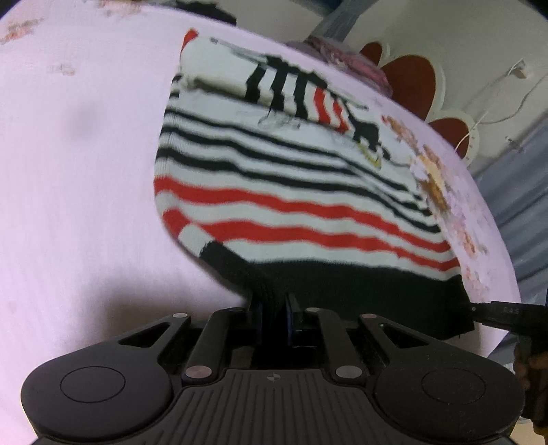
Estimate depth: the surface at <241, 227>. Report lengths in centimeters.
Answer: 18.9 cm
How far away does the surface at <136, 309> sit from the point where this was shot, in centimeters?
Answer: 12.5 cm
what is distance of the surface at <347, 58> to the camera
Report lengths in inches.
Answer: 40.5 in
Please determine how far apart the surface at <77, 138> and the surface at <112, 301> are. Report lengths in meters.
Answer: 0.132 m
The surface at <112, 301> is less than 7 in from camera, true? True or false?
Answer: true
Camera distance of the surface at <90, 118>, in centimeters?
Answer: 15.8 cm
